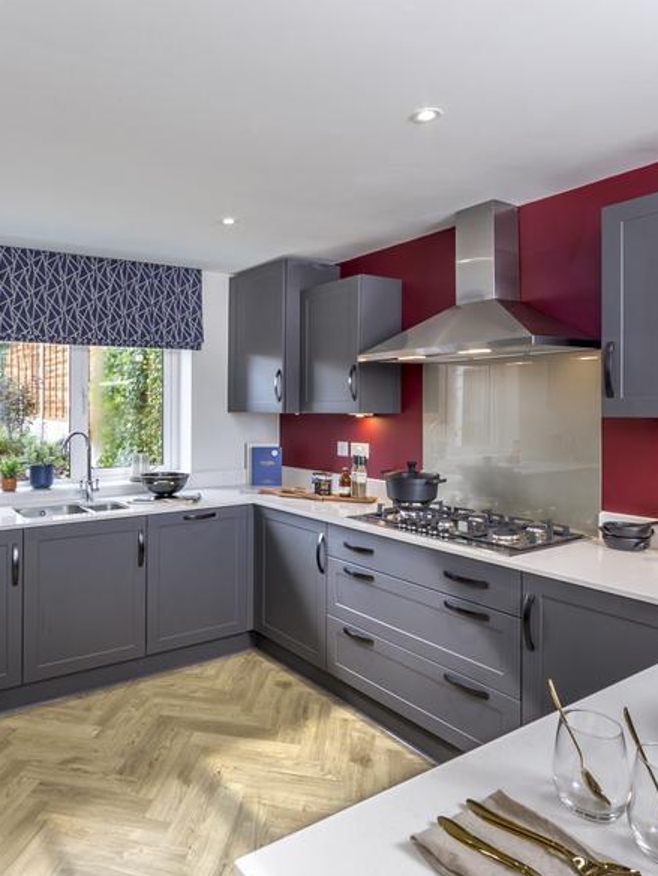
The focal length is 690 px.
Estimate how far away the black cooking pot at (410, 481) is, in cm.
335.4
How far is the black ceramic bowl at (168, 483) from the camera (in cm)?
406.6
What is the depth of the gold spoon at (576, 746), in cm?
93.7
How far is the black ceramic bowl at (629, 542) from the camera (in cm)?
265.2
